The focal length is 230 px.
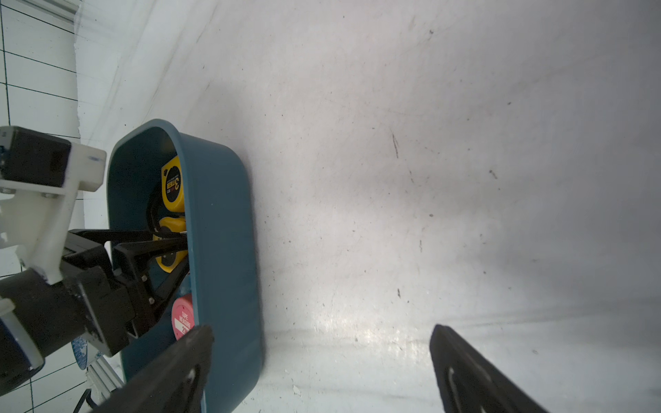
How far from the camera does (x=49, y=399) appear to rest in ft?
1.73

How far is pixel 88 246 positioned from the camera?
0.16 metres

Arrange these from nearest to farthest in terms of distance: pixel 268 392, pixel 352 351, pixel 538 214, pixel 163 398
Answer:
1. pixel 163 398
2. pixel 538 214
3. pixel 352 351
4. pixel 268 392

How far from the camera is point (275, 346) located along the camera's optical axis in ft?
0.68

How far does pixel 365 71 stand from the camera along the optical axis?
15.1 centimetres

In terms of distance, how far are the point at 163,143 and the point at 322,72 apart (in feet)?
0.52

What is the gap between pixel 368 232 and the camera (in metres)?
0.15

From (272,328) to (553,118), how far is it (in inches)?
9.04

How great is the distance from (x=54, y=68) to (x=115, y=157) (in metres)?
0.56

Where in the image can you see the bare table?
(430, 179)

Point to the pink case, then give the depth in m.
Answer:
[181,318], 0.249 m

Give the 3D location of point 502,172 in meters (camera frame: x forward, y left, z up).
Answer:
(0.115, -0.090, 0.016)

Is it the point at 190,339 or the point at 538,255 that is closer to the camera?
the point at 190,339

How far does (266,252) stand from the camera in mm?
208

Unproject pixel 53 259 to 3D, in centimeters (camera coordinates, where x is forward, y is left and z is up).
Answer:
(14.1, 16.3, -3.0)

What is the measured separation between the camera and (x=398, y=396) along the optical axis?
0.15 metres

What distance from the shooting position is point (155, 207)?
0.26 meters

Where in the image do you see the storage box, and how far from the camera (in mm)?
(222, 250), 172 mm

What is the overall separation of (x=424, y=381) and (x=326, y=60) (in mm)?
207

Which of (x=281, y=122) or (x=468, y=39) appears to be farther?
(x=281, y=122)
